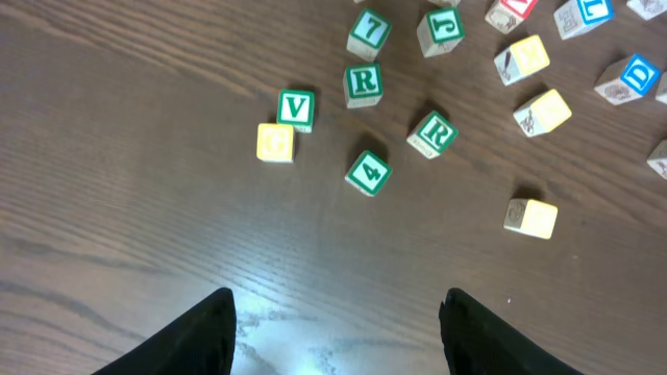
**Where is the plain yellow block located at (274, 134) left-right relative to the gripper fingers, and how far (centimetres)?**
Compared with the fingertips, the plain yellow block located at (274, 134) sits off to the side by 5 centimeters to the left.

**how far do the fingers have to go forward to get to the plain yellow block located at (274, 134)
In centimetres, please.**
To be level with the plain yellow block located at (274, 134), the gripper must still advance 21 centimeters.

